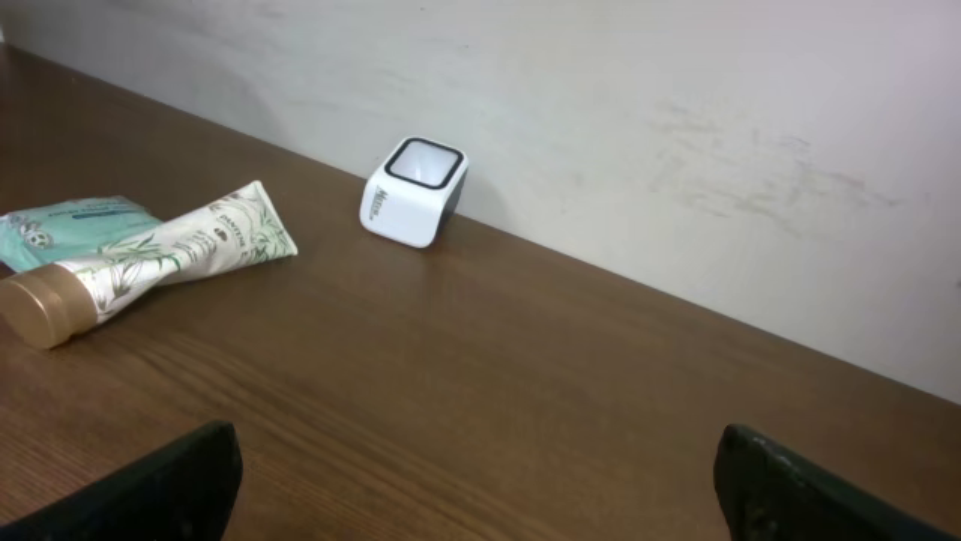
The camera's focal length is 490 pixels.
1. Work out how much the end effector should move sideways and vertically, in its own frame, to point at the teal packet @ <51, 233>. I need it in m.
left 0.306, down 0.050
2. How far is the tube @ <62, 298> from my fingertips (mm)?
321
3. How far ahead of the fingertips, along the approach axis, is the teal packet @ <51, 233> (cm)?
25.1
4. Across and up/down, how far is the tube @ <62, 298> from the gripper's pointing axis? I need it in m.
left 0.253, down 0.067
